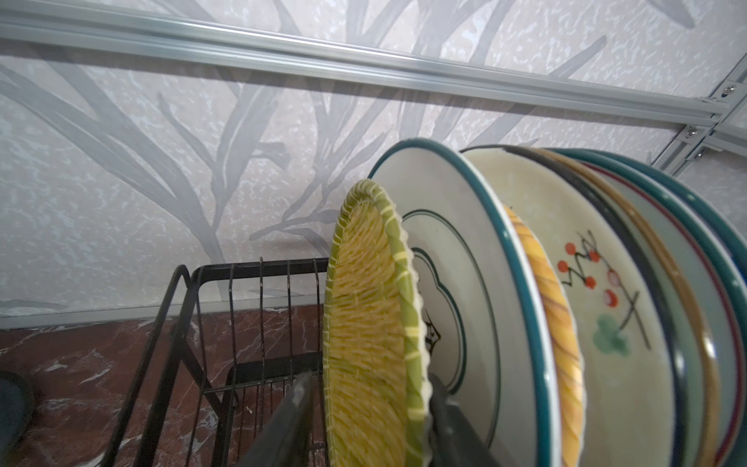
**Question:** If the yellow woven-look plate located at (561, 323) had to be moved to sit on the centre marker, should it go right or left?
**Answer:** left

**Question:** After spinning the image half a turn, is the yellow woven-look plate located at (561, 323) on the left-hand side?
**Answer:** yes

